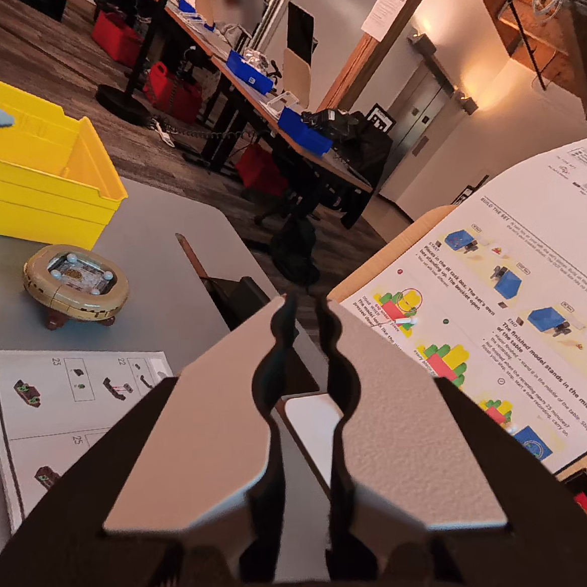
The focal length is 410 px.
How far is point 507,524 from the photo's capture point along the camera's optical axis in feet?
0.194

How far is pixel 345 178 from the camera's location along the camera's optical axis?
2.630 metres

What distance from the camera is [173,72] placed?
12.776 ft

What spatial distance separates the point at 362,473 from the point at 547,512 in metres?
0.030

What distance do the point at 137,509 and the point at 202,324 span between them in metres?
0.544

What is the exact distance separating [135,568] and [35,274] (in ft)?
1.417

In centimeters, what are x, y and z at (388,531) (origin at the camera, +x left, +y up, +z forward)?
(-1.6, -4.0, 6.3)

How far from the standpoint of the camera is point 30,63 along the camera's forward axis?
9.694 ft

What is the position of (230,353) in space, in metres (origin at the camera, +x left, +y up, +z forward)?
(0.015, -0.016, 0.103)

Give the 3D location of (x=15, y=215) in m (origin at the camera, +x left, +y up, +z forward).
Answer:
(0.316, 0.084, 0.497)

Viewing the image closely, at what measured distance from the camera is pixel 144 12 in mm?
4244

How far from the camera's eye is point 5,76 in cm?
259.5

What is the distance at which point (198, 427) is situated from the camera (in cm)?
8.1

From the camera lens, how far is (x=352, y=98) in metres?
3.625

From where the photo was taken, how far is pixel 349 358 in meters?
0.100
